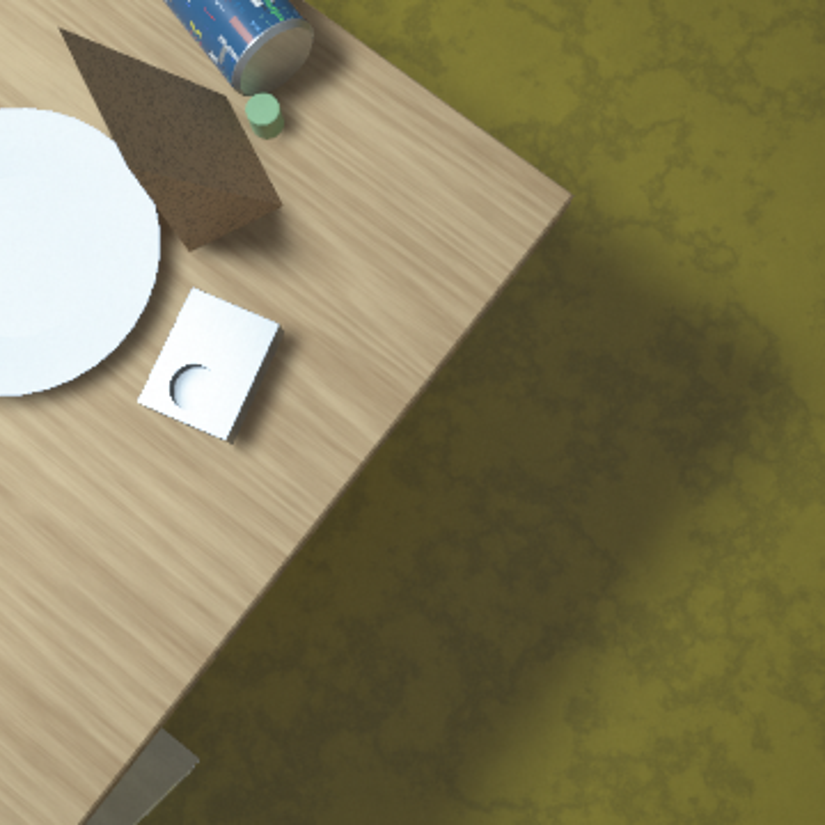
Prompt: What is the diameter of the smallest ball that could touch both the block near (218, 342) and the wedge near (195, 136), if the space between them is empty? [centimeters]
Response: 3.6 cm.

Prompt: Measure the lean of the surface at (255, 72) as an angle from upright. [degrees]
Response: 1 deg.

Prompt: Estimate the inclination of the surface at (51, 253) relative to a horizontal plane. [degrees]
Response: 0 deg.

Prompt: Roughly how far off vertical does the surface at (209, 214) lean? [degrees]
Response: 0 deg.

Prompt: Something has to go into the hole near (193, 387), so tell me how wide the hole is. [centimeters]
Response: 3.5 cm.

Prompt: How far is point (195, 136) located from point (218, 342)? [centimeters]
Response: 14.4 cm.

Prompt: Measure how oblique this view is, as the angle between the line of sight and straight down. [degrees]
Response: 9 deg.

